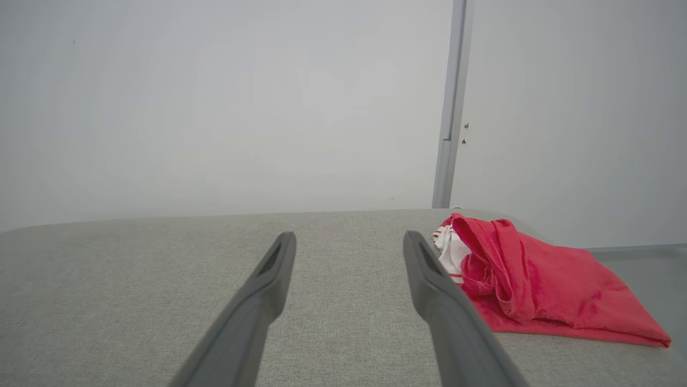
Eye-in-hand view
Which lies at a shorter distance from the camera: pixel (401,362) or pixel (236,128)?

pixel (401,362)

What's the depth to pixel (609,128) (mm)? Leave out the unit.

675

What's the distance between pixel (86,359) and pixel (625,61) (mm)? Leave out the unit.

1105

